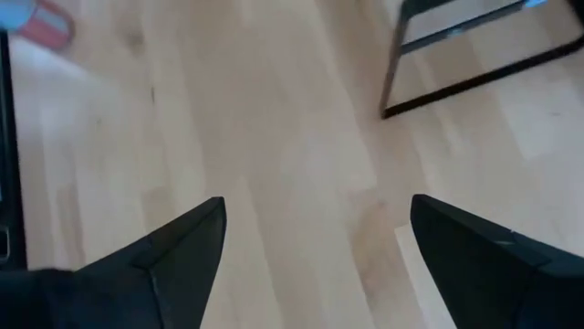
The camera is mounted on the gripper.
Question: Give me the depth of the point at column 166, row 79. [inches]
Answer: 15.4 in

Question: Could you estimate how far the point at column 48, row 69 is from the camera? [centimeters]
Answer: 44.2 cm

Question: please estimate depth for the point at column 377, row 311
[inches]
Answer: 11.7 in

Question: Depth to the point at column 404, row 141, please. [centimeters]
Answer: 31.5 cm

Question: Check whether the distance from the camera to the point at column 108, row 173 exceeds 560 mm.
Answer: nope

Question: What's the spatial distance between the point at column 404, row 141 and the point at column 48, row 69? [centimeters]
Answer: 51.7 cm

